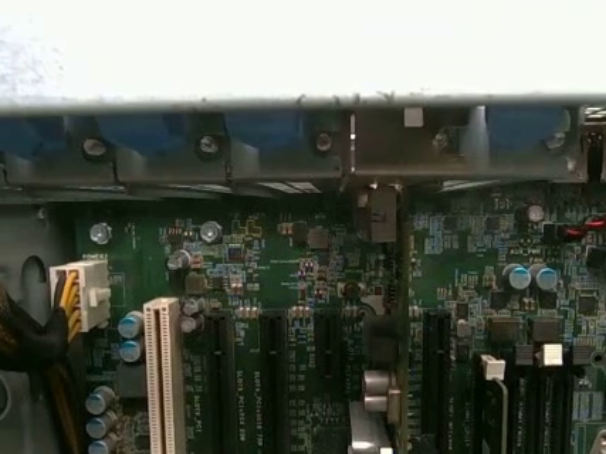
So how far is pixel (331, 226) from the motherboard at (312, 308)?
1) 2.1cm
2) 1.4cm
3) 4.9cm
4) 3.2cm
4) 3.2cm
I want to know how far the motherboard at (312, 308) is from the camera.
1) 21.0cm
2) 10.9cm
1) 21.0cm
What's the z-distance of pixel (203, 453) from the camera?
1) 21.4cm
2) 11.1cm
1) 21.4cm
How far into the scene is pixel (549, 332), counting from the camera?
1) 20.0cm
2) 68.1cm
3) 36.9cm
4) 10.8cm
1) 20.0cm
